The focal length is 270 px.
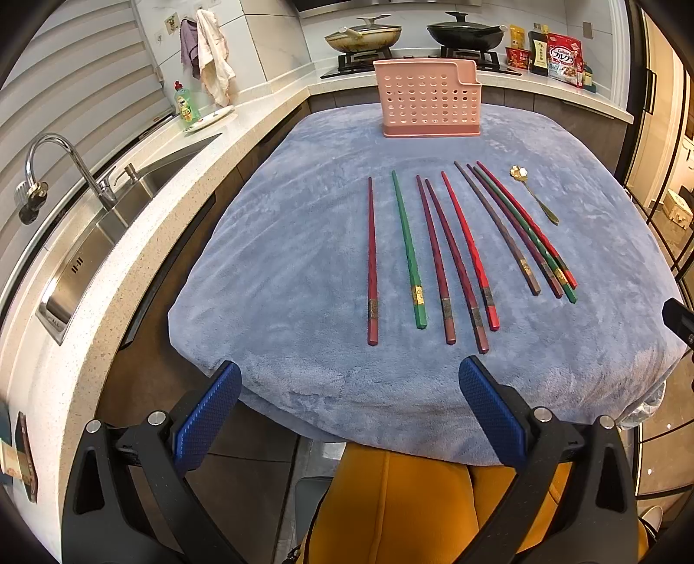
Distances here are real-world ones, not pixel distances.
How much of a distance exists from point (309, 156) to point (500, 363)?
42.5 cm

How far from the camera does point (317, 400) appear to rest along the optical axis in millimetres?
216

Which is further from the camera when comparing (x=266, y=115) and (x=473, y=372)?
(x=266, y=115)

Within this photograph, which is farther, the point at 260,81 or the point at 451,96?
the point at 260,81

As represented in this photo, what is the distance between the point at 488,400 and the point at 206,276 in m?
0.312

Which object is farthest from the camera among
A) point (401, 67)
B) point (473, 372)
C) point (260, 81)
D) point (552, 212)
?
point (260, 81)

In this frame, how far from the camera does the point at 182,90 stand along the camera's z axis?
697mm

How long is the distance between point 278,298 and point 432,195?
0.712 feet

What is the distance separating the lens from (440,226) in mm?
275

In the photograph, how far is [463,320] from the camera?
0.205 m

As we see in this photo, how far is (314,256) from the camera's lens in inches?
10.99

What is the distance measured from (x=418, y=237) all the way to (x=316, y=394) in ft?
0.602

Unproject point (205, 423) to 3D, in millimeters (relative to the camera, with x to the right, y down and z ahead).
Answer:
(-49, 49, 73)

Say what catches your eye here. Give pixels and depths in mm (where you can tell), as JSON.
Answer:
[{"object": "blue-grey plush cloth", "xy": [295, 243], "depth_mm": 297}, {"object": "tap", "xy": [85, 173]}, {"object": "steel sink", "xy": [87, 243]}, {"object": "pink perforated utensil holder", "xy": [430, 99], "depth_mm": 359}, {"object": "small gold spoon", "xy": [536, 198], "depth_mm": 278}]

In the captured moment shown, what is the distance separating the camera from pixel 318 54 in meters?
1.029

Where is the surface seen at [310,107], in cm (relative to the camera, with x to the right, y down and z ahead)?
(-13.4, -61.8, 79.7)

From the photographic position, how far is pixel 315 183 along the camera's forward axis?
1.206 ft

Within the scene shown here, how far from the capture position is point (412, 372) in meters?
0.189
